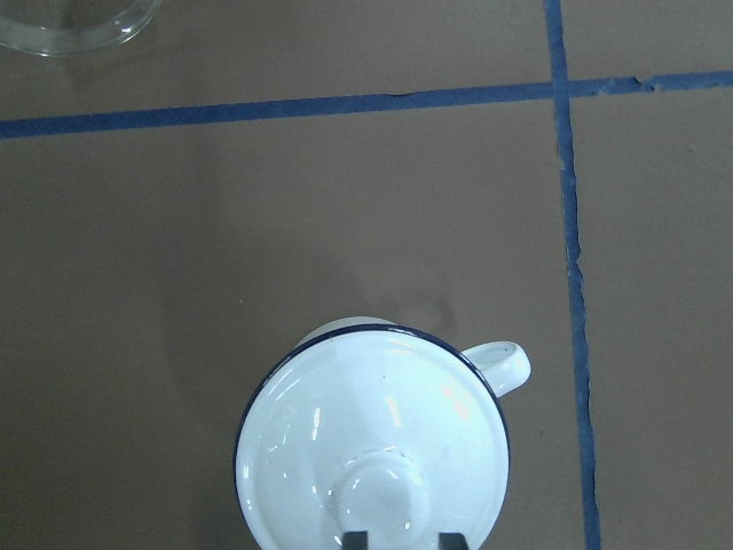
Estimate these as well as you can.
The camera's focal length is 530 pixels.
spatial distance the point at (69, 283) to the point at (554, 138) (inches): 11.5
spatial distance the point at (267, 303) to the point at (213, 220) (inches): 2.2
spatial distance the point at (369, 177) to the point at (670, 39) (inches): 7.9
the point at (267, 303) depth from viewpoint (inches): 12.0
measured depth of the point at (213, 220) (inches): 11.9
